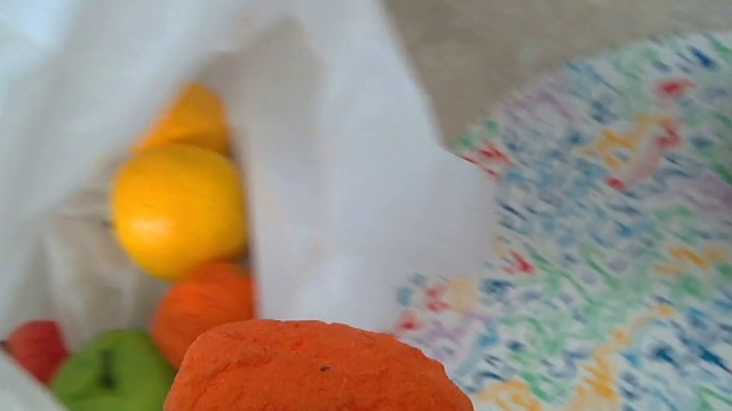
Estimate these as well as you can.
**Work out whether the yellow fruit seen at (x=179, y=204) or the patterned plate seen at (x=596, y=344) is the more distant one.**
The yellow fruit.

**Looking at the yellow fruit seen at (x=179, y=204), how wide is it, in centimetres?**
Approx. 7.0 centimetres.

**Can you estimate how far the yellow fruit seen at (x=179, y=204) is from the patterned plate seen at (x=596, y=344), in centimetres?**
Approx. 21.0 centimetres.

